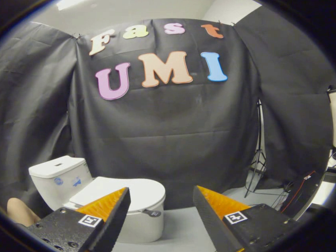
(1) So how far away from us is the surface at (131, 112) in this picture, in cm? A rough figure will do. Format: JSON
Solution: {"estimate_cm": 80}
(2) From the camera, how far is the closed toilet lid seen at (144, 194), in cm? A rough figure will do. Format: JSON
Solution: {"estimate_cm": 48}
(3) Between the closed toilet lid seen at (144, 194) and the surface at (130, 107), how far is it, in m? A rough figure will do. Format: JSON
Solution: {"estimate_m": 0.60}
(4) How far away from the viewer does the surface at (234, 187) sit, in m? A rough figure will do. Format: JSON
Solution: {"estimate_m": 0.89}
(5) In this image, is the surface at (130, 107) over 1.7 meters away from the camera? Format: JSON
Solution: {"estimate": false}
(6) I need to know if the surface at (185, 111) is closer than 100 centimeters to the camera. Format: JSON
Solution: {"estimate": true}
